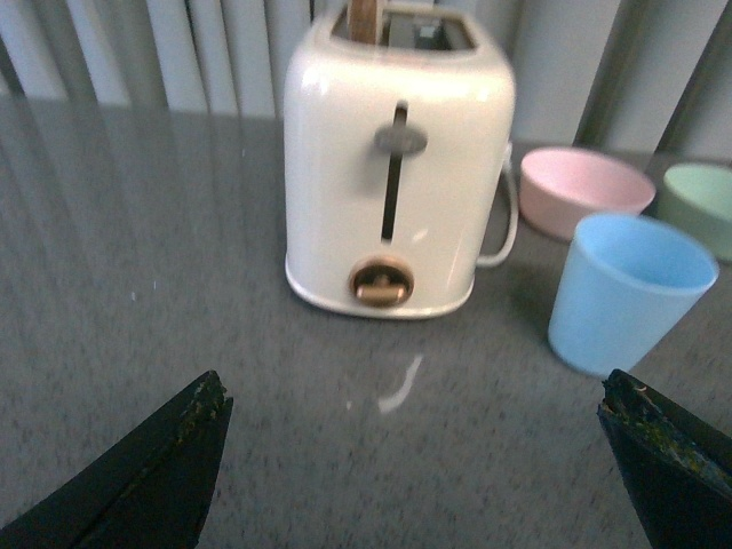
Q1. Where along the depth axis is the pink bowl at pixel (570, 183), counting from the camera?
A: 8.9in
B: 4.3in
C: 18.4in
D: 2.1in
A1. C

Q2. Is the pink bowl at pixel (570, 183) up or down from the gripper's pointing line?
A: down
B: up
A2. A

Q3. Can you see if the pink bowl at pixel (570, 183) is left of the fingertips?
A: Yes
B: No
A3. B

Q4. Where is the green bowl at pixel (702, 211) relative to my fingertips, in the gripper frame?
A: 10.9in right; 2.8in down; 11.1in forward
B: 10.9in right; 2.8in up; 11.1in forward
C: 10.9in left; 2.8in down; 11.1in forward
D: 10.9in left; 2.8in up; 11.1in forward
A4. A

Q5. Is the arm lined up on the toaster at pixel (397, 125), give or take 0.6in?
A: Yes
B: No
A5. B

